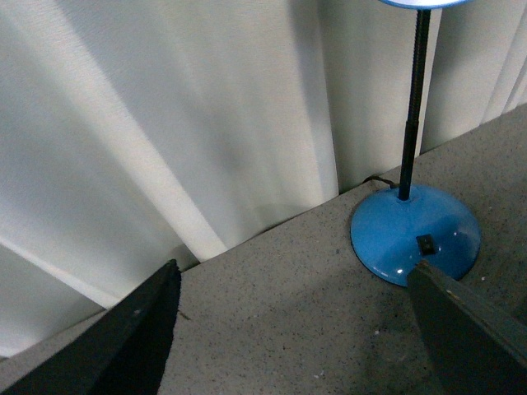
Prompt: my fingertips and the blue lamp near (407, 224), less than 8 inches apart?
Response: no

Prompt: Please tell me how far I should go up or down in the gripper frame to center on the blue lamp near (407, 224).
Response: 5.4 inches down

